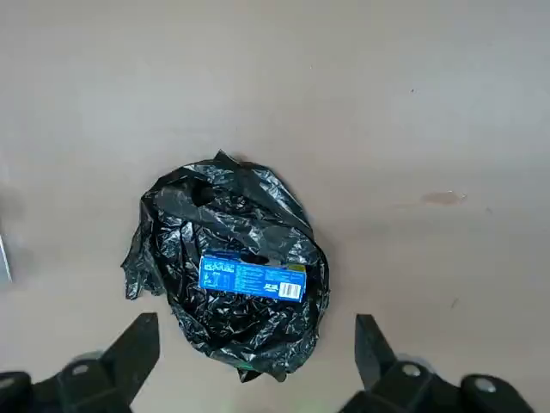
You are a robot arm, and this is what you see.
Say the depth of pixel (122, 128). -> It's roughly 56.5 cm from the lens.
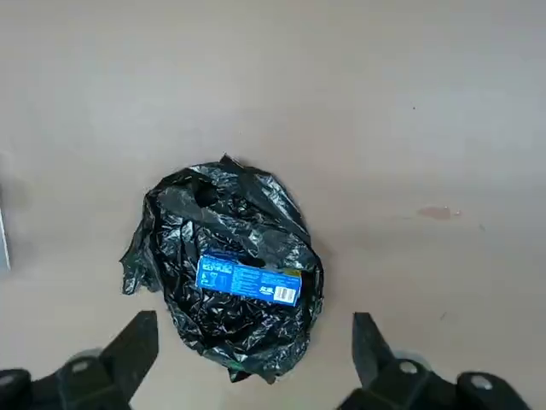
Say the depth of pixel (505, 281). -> It's roughly 62.8 cm from the lens.
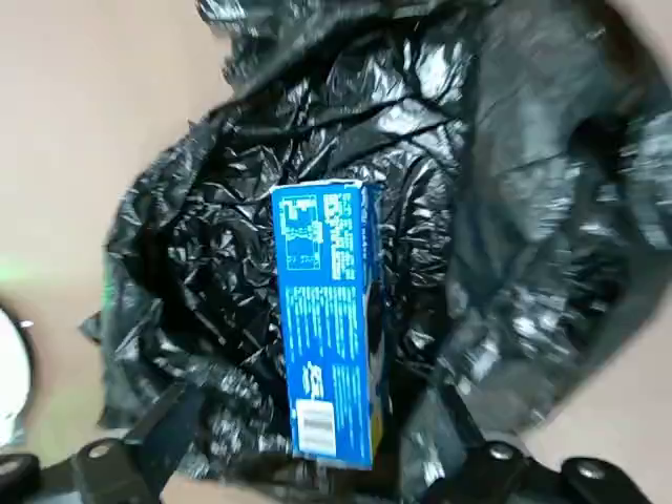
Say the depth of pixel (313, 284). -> It's roughly 24.5 cm from the lens.
